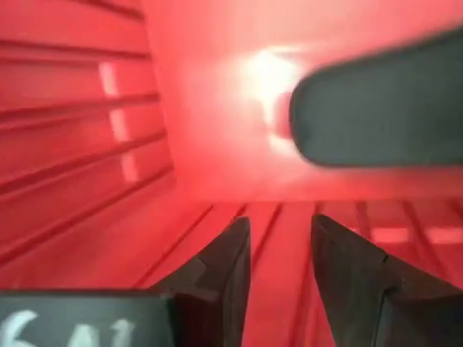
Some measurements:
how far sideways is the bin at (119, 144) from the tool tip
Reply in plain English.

The lateral offset of the bin at (119, 144) from the gripper fingertips is 101 mm left.

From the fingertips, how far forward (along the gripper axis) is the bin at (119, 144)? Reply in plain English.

Along the gripper's pointing direction, the bin at (119, 144) lies ahead of the fingertips by 106 mm.

